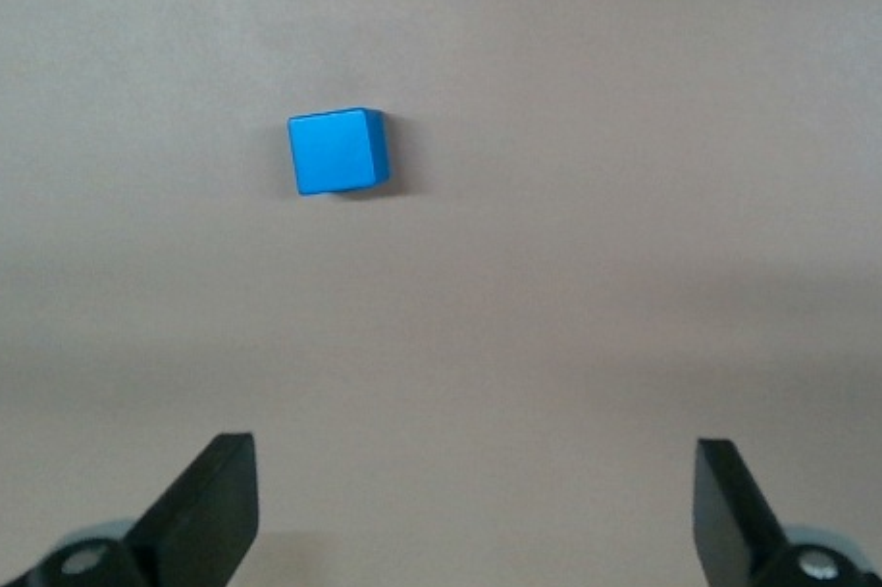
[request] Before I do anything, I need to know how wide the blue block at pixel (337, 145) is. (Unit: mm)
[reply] 56
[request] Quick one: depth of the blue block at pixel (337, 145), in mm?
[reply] 456
